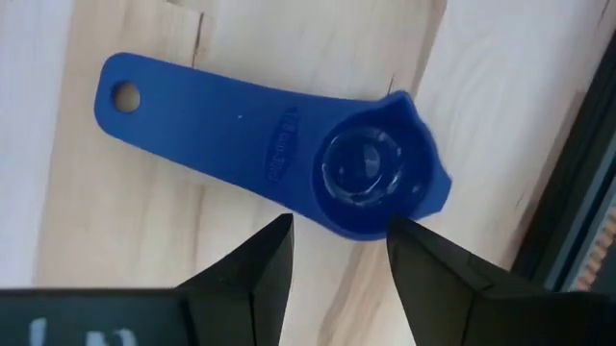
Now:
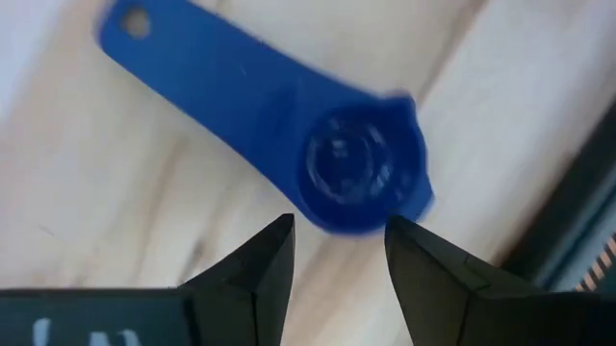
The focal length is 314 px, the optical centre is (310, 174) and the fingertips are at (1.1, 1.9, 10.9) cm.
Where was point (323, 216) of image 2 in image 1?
[346, 224]
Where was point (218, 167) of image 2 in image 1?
[238, 206]
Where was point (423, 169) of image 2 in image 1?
[437, 160]
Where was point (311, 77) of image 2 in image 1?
[305, 101]
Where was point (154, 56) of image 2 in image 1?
[153, 125]
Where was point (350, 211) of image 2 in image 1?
[371, 215]
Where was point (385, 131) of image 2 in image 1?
[390, 131]
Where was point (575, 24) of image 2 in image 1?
out of view
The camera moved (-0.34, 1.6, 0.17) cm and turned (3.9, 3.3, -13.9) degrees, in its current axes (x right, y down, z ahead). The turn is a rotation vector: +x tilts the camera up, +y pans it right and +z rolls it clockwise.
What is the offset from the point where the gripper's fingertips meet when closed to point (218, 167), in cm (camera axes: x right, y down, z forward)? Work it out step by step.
In image 1: (238, 206)
Lens distortion: small
Corrected for the turn = (238, 206) rotated by (-3.9, -3.3, 13.9) degrees = (210, 207)
Disparity in y = 207 - 167 = 40 px
Pixels from centre = 207 - 174 = 33 px
Depth = (focal length * move down - pixels from centre * move ahead) / disparity = (314 * 1.6 - 33 * 0.17) / 40 = (502.4 - 5.61) / 40 = 496.79 / 40 = 12.4 cm
Right of the camera = (x - centre x) * depth / focal length = (218 - 310) * 12.4 / 314 = -3.6 cm
Down from the camera = (y - centre y) * depth / focal length = (167 - 174) * 12.4 / 314 = -0.3 cm
From the fingertips = (right, down, depth) - fingertips = (-3.6, -0.3, 12.4) - (1.1, 1.9, 10.9) = (-4.7, -2.2, 1.5) cm
Between the fingers? no
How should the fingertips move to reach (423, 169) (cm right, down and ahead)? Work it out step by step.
In image 1: (437, 160)
Lens distortion: small
Corrected for the turn = (437, 160) rotated by (-3.9, -3.3, 13.9) degrees = (414, 209)
Disparity in y = 209 - 169 = 40 px
Pixels from centre = 209 - 174 = 35 px
Depth = (focal length * move down - pixels from centre * move ahead) / disparity = (314 * 1.6 - 35 * 0.17) / 40 = (502.4 - 5.95) / 40 = 496.45 / 40 = 12.4 cm
Right of the camera = (x - centre x) * depth / focal length = (423 - 310) * 12.4 / 314 = 4.5 cm
Down from the camera = (y - centre y) * depth / focal length = (169 - 174) * 12.4 / 314 = -0.2 cm
From the fingertips = (right, down, depth) - fingertips = (4.5, -0.2, 12.4) - (1.1, 1.9, 10.9) = (3.4, -2.1, 1.5) cm
Between the fingers? no
